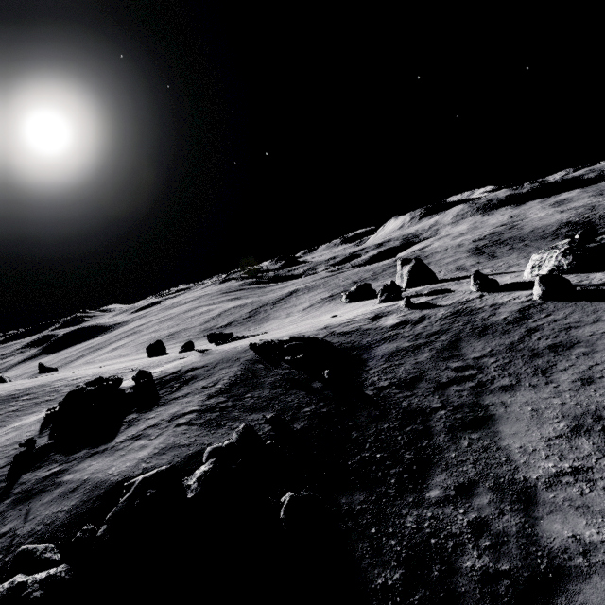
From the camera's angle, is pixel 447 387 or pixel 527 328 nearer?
pixel 447 387

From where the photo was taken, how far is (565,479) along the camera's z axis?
649cm

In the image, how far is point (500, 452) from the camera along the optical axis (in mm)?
7559

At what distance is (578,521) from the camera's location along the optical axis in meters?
5.70

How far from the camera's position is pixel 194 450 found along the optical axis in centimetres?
924

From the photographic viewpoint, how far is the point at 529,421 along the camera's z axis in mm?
8258

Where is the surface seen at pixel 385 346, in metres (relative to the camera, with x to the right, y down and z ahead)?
(4.14, 2.20, 15.16)

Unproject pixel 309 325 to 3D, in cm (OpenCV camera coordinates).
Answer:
(56, 184, 2405)

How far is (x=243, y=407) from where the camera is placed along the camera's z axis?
36.9ft

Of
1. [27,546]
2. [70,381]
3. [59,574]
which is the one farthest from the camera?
[70,381]

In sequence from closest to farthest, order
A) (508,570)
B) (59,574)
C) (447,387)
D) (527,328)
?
(508,570) → (59,574) → (447,387) → (527,328)

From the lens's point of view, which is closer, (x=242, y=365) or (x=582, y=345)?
(x=582, y=345)

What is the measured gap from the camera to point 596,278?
57.7 feet

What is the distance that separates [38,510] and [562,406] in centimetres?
1479

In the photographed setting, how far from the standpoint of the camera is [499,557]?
5.43 metres

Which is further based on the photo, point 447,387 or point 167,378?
point 167,378

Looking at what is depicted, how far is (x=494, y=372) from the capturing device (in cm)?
1076

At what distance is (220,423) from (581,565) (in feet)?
30.2

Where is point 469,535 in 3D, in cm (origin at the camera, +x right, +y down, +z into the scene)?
(323, 451, 586)

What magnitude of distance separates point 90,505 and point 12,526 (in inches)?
89.8

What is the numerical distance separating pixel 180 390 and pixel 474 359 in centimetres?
1267

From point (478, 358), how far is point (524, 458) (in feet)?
17.1

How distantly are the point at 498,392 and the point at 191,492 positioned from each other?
9386 millimetres
